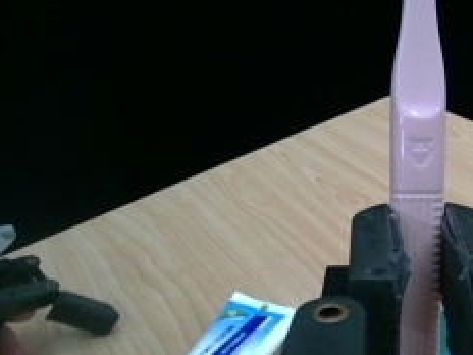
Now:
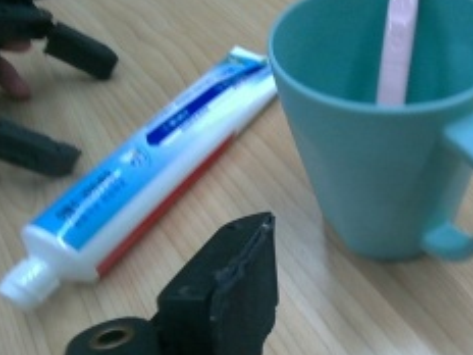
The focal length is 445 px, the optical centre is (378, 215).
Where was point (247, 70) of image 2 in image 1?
[247, 326]
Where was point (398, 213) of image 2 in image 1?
out of view
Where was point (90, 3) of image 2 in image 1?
[98, 237]
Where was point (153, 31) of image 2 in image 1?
[156, 270]
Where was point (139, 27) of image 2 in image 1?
[143, 265]
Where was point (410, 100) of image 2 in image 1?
out of view
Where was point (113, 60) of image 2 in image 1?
[114, 318]
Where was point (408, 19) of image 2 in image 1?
hidden
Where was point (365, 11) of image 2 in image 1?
hidden
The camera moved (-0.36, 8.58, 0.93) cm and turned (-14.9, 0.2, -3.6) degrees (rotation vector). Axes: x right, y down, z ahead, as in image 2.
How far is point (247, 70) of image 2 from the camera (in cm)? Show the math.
In image 1: (247, 326)
Lens distortion: small
Corrected for the turn = (247, 326) rotated by (14.9, -0.2, 3.6) degrees = (246, 200)
Shift in y = 200 - 70 = 130 px
Pixels from centre = 200 - 215 = -15 px
Depth = (focal length * move down - pixels from centre * move ahead) / shift = (445 * 8.58 - (-15) * 0.93) / 130 = (3818.1 - (-13.95)) / 130 = 3832.05 / 130 = 29.5 cm
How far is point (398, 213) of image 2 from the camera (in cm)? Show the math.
In image 1: out of view, so can't triangulate
Estimated depth: about 18.1 cm
